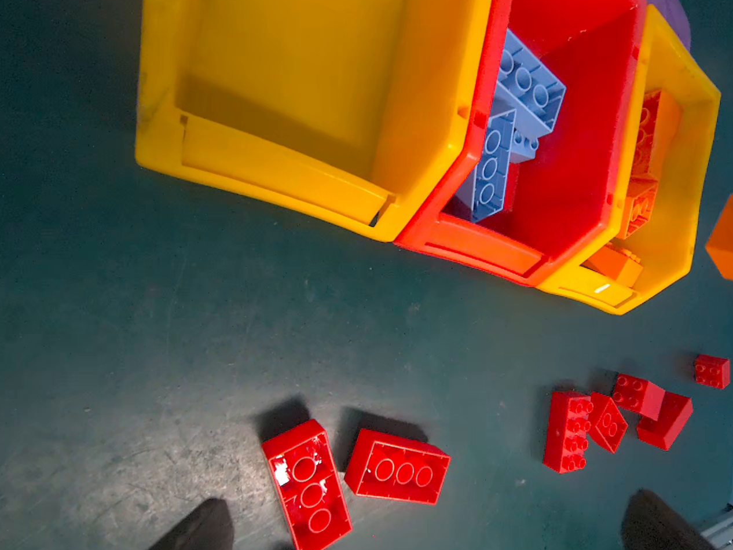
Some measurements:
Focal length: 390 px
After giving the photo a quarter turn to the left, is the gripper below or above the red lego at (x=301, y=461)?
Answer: above
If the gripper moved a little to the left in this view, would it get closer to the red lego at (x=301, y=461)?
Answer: yes
